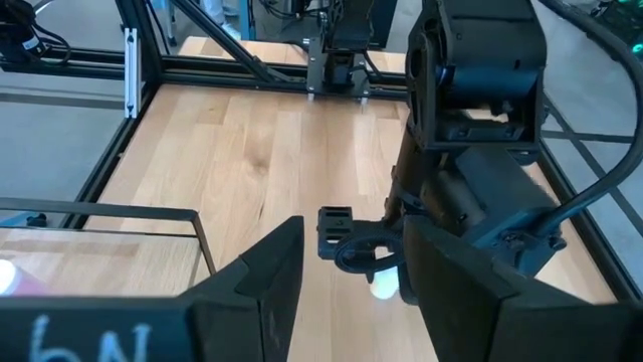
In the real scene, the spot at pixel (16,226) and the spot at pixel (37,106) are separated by 77.6in, point to point.
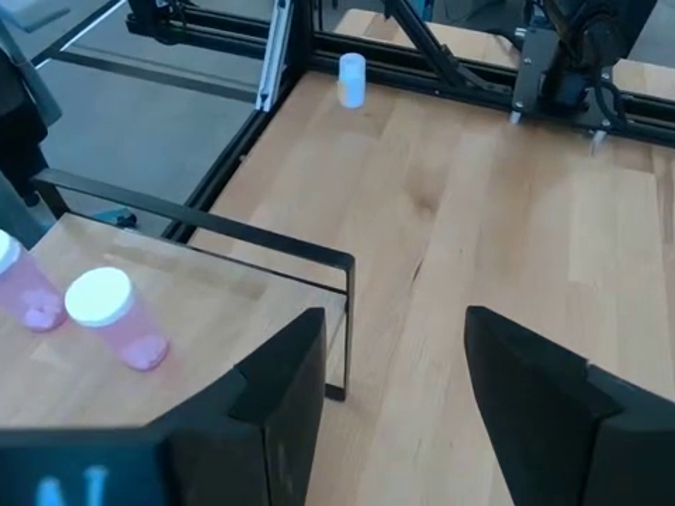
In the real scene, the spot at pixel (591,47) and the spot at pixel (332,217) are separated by 13.8in, point to point.
